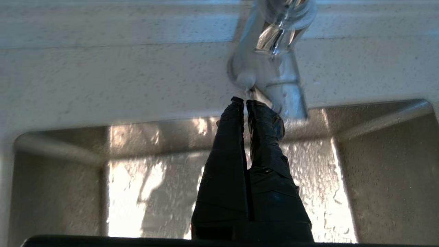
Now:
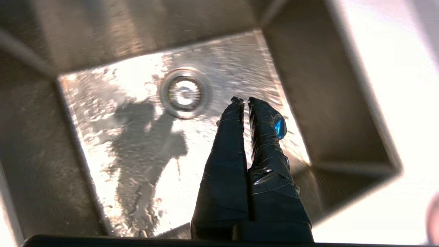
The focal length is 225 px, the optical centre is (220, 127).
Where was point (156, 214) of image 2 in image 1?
out of view
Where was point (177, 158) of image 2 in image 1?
out of view
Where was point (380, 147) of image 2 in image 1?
out of view
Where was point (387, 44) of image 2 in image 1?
out of view
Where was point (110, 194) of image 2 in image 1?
out of view
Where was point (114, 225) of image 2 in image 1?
out of view
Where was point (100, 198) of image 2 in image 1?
out of view
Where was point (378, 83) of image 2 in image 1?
out of view
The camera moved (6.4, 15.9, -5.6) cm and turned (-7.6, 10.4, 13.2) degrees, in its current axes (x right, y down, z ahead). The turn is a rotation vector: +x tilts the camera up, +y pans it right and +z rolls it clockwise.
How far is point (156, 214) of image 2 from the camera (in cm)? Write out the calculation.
Same point in image 1: out of view, so can't triangulate
Depth ≈ 45.7 cm
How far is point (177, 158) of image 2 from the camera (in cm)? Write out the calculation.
Same point in image 1: out of view, so can't triangulate
Depth ≈ 48.2 cm
